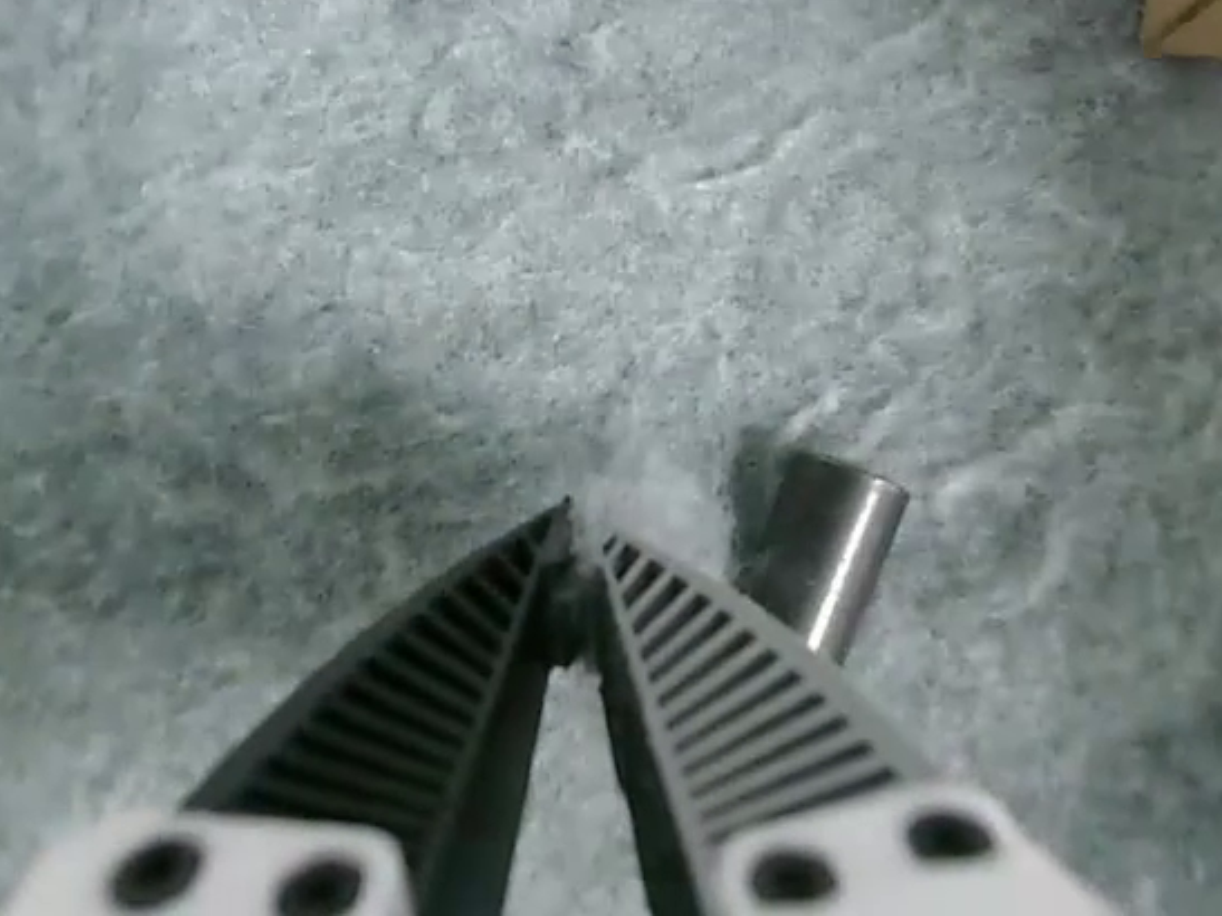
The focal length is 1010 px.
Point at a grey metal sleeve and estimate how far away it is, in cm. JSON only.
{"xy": [827, 557], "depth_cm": 14.1}
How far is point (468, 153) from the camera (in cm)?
16.4
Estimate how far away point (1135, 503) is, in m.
0.153
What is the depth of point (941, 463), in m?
0.155
